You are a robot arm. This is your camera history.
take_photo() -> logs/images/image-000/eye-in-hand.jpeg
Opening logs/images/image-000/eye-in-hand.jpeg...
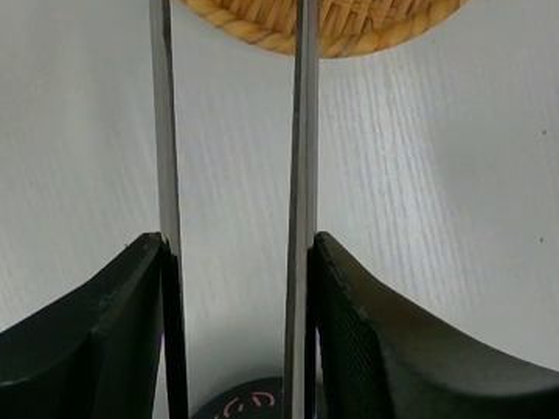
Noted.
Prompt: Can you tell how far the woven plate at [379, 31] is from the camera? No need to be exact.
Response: 254 mm

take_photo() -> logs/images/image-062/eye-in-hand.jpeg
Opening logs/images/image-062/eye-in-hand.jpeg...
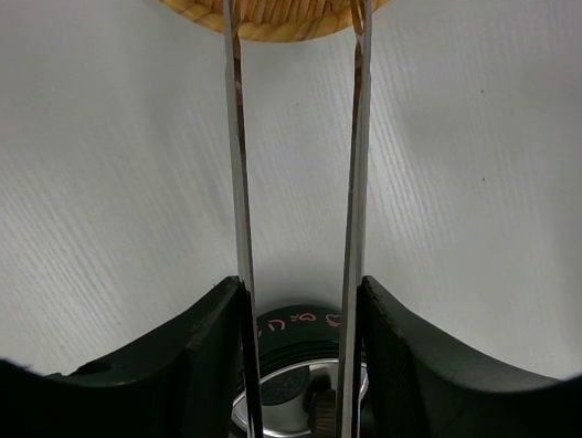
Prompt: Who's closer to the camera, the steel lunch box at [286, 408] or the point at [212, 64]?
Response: the point at [212, 64]

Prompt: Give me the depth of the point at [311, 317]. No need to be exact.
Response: 253 mm

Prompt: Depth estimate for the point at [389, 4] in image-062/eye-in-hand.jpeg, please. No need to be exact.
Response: 234 mm

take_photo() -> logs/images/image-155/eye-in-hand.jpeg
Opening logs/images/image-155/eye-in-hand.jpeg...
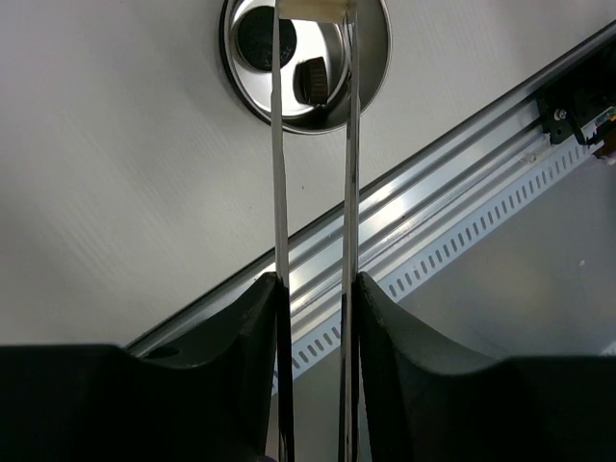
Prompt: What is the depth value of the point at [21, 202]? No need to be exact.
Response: 270 mm

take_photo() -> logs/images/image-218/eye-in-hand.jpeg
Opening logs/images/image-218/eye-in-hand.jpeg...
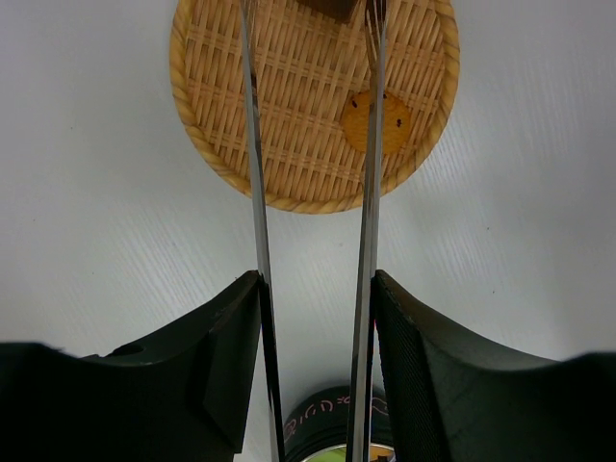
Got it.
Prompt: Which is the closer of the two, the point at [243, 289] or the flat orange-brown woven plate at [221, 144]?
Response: the point at [243, 289]

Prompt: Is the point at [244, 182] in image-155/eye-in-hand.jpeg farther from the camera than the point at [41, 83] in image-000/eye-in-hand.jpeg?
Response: yes

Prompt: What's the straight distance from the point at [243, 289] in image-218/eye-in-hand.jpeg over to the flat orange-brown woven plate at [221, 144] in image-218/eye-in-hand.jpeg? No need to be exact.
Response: 147 mm

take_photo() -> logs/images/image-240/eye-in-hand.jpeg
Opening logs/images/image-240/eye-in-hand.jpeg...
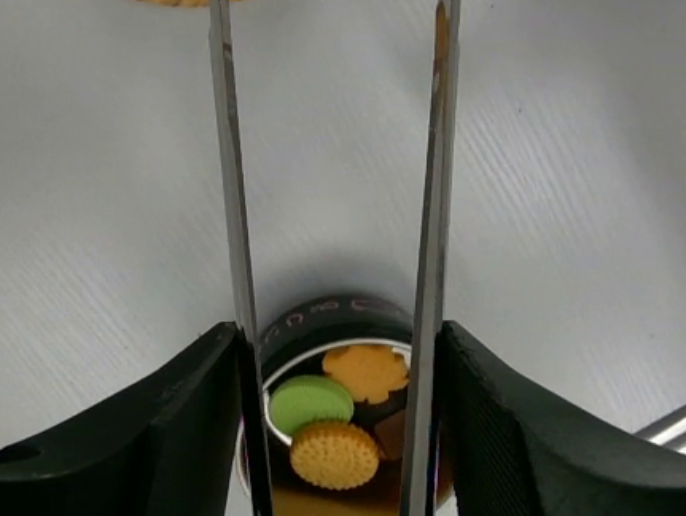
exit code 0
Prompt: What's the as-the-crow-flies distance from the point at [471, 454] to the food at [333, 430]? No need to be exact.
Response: 218 mm

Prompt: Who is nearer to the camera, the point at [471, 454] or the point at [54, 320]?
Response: the point at [471, 454]

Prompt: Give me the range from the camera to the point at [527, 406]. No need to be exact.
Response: 94 mm

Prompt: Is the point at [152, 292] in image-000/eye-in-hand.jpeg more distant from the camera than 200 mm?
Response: no

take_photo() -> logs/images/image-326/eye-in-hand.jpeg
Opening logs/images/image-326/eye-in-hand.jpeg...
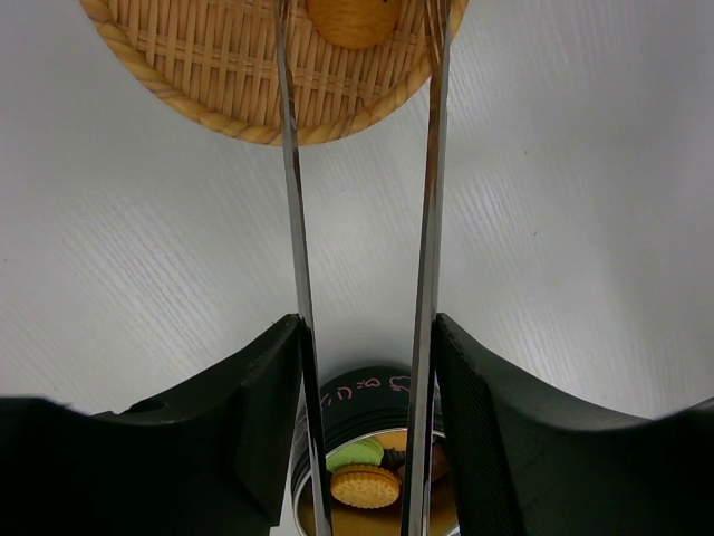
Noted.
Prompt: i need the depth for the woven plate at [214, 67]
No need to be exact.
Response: 203 mm

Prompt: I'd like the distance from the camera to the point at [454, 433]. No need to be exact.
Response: 112 mm

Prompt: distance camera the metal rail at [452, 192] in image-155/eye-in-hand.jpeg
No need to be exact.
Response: 406 mm

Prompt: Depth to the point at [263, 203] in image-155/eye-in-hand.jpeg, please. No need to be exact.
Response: 335 mm

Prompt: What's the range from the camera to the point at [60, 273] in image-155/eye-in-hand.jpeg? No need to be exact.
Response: 293 mm

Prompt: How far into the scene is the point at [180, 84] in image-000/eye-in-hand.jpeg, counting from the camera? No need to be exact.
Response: 265 mm

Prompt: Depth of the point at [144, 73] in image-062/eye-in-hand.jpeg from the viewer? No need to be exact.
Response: 225 mm

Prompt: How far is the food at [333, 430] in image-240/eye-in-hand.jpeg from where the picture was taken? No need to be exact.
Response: 322 mm

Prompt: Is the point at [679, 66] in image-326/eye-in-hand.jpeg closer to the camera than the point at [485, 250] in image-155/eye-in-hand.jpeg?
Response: yes

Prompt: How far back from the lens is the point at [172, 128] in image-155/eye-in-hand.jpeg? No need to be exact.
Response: 291 mm

